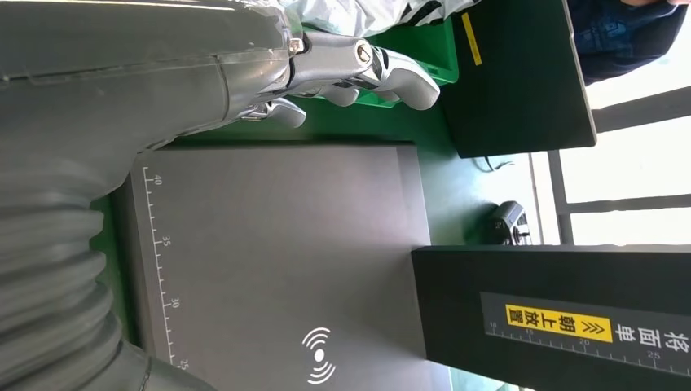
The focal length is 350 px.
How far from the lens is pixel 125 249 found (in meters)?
0.253

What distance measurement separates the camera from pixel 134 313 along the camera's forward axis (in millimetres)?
255

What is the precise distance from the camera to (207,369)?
273mm

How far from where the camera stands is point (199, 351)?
0.886ft

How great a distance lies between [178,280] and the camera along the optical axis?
0.267m

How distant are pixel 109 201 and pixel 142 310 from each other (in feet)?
0.273

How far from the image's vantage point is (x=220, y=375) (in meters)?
0.278

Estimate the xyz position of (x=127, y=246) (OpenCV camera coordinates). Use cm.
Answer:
(-15.7, 3.5, 25.3)

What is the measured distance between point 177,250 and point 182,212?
3.0 centimetres

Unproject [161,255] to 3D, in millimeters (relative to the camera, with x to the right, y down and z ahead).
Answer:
(-137, 43, 261)

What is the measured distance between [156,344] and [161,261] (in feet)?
0.195

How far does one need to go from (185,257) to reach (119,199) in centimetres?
6.3

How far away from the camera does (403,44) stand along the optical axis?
0.433m

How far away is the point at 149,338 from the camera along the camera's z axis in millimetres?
252

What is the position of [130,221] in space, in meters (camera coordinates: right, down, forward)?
(-0.154, 0.017, 0.252)

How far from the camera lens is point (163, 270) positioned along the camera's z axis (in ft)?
0.856
